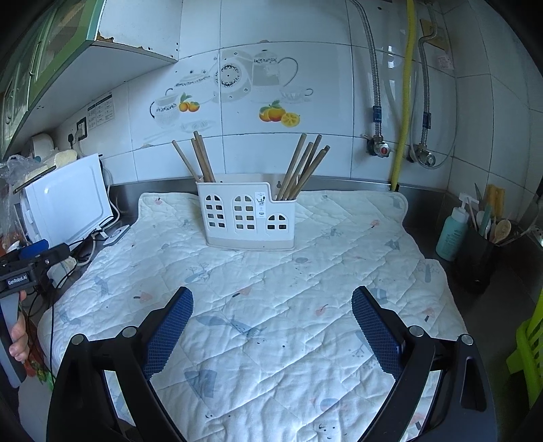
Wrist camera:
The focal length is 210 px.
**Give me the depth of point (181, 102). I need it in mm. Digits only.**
460

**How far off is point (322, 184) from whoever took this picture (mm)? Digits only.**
510

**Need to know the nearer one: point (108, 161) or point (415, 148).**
point (415, 148)

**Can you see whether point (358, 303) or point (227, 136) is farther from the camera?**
point (227, 136)

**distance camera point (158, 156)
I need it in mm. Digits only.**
549

